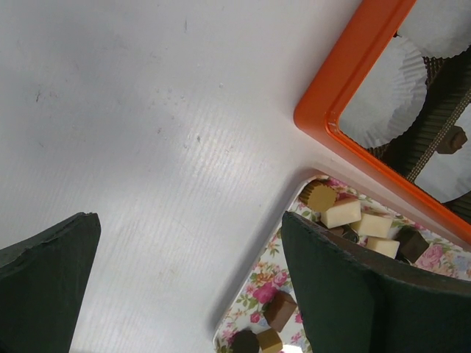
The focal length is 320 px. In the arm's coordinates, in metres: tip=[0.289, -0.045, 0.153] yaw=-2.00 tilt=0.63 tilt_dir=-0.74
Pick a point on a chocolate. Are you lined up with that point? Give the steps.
Chocolate: pixel (283, 305)
Going straight down, the gripper lands at: (155, 158)
Error right in the picture ≈ 0.123 m
Error up in the picture ≈ -0.153 m
Picture right, in the arm's axes = (cos(yaw), sin(yaw)) = (cos(-2.00), sin(-2.00)) = (-0.416, -0.909)
Picture up, in the arm's axes = (-sin(yaw), cos(yaw)) = (0.909, -0.416)
Move = error right × picture right + error up × picture up = 0.123 × (-0.416, -0.909) + (-0.153) × (0.909, -0.416) = (-0.190, -0.048) m
New position = tip + move = (0.289, -0.045) + (-0.190, -0.048) = (0.099, -0.093) m
Length of the move = √((-0.190)² + (-0.048)²) = 0.196 m
Lined up (within 0.02 m)? 0.196 ≥ 0.02, so no
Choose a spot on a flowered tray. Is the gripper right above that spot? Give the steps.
Flowered tray: pixel (445, 260)
Going straight down, the gripper lands at: (155, 158)
Error right in the picture ≈ 0.335 m
Error up in the picture ≈ -0.135 m
Picture right, in the arm's axes = (cos(yaw), sin(yaw)) = (cos(-2.00), sin(-2.00)) = (-0.416, -0.909)
Picture up, in the arm's axes = (-sin(yaw), cos(yaw)) = (0.909, -0.416)
Move = error right × picture right + error up × picture up = 0.335 × (-0.416, -0.909) + (-0.135) × (0.909, -0.416) = (-0.262, -0.248) m
New position = tip + move = (0.289, -0.045) + (-0.262, -0.248) = (0.027, -0.293) m
Length of the move = √((-0.262)² + (-0.248)²) = 0.361 m
Lined up (within 0.02 m)? 0.361 ≥ 0.02, so no
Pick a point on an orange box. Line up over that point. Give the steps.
Orange box: pixel (378, 18)
Going straight down, the gripper lands at: (155, 158)
Error right in the picture ≈ 0.169 m
Error up in the picture ≈ 0.111 m
Picture right, in the arm's axes = (cos(yaw), sin(yaw)) = (cos(-2.00), sin(-2.00)) = (-0.416, -0.909)
Picture up, in the arm's axes = (-sin(yaw), cos(yaw)) = (0.909, -0.416)
Move = error right × picture right + error up × picture up = 0.169 × (-0.416, -0.909) + 0.111 × (0.909, -0.416) = (0.031, -0.200) m
New position = tip + move = (0.289, -0.045) + (0.031, -0.200) = (0.320, -0.245) m
Length of the move = √(0.031² + (-0.200)²) = 0.202 m
Lined up before moving (within 0.02 m)? 0.202 ≥ 0.02, so no
